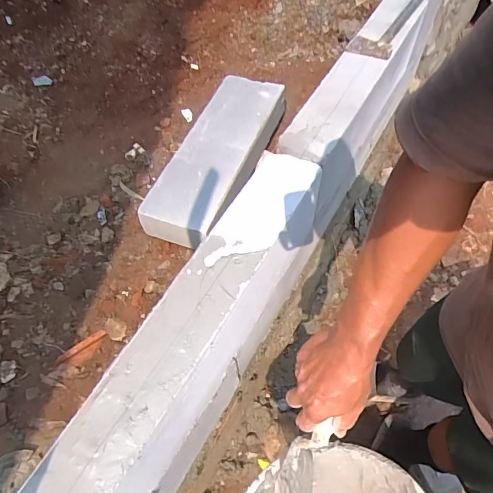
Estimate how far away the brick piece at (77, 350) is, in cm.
99.1
